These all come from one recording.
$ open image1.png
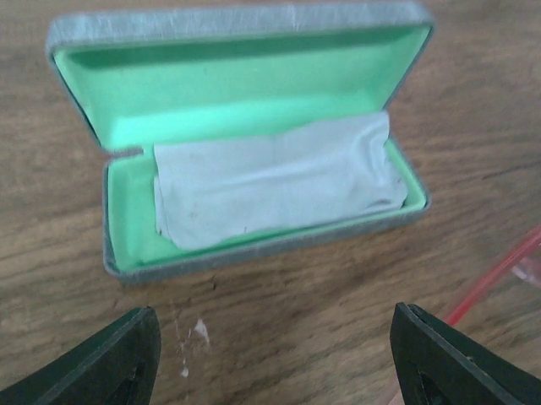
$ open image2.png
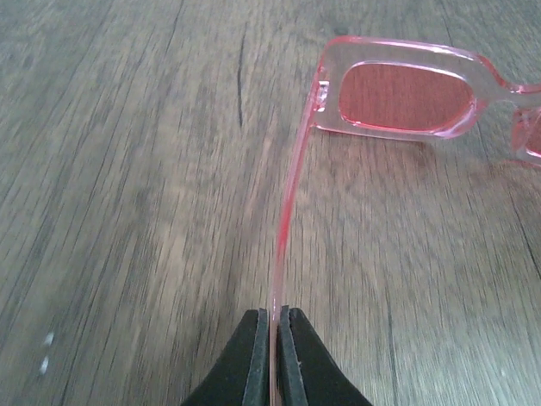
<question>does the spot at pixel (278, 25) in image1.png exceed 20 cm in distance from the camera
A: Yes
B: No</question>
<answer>B</answer>
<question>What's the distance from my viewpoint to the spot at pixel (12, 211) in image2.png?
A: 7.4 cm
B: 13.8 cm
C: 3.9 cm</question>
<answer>B</answer>
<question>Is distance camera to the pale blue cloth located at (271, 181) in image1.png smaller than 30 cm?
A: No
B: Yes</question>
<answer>B</answer>
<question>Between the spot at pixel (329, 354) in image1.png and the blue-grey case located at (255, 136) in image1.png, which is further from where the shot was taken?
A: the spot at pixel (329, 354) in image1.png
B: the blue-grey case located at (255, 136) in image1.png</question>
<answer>B</answer>
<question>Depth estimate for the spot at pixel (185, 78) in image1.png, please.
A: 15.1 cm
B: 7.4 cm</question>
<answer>A</answer>
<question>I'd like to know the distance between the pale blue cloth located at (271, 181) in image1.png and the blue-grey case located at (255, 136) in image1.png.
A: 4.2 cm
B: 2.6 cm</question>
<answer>B</answer>
